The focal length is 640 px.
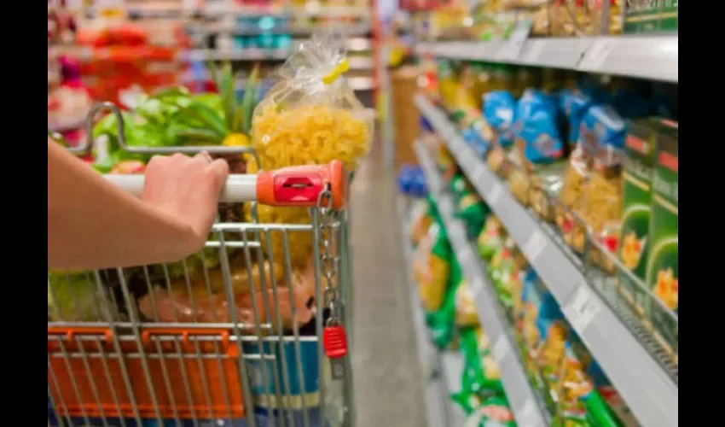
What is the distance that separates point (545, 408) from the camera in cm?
138

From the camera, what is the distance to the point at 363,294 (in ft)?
10.4

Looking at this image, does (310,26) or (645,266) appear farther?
(310,26)

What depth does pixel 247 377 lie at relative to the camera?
1061 millimetres

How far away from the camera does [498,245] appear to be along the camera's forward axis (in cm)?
209

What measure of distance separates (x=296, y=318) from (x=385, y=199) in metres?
4.03

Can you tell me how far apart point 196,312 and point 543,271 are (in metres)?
0.68

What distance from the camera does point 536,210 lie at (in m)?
1.57

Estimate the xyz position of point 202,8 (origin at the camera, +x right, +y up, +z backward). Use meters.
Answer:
(-2.07, 2.66, -8.34)

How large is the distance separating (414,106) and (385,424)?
339 centimetres

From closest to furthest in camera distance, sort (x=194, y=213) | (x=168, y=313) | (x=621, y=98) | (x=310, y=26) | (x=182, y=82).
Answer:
(x=194, y=213) < (x=168, y=313) < (x=621, y=98) < (x=182, y=82) < (x=310, y=26)

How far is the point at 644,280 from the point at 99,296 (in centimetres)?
90

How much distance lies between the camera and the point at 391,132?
5289mm

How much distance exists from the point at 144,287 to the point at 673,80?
85 centimetres

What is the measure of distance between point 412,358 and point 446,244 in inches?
19.9

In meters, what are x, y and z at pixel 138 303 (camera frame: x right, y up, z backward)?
(-0.37, -0.15, -1.07)

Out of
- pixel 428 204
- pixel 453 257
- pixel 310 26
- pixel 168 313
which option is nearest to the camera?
pixel 168 313

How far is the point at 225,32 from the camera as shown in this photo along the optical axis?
8.17m

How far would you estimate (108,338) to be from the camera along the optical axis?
1.04 meters

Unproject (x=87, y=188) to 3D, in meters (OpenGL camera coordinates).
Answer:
(-0.23, 0.02, -0.53)

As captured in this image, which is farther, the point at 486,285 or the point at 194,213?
the point at 486,285

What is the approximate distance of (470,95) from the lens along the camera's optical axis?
2680 mm

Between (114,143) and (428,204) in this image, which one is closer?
(114,143)
